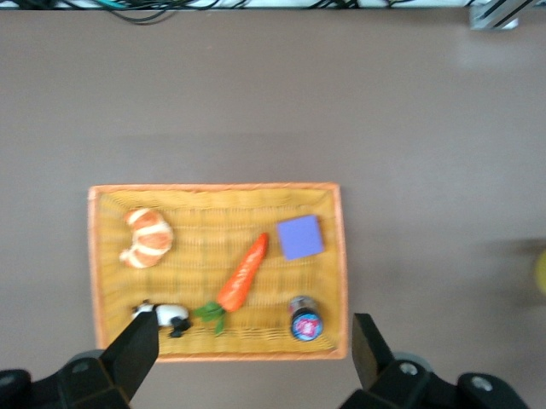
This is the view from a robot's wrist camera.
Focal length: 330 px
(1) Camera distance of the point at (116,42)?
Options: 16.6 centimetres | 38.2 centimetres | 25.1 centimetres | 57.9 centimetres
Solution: 57.9 centimetres
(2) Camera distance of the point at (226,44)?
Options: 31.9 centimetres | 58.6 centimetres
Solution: 58.6 centimetres
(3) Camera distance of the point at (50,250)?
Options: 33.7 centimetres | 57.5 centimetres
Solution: 57.5 centimetres
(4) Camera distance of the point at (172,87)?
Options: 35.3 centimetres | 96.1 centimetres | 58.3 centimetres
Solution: 58.3 centimetres
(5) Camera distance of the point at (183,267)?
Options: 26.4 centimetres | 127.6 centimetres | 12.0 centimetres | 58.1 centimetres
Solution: 58.1 centimetres
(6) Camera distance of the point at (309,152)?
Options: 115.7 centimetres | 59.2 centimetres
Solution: 59.2 centimetres
